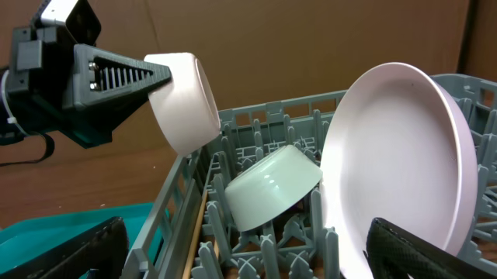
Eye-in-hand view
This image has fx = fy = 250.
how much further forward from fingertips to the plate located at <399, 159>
~0.113 meters
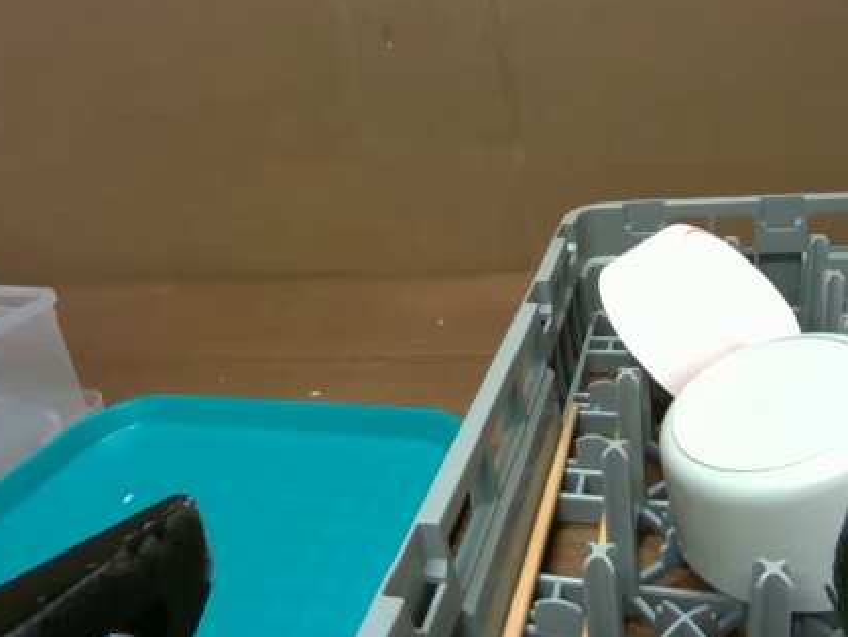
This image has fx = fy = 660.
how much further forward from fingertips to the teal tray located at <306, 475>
~0.245 meters
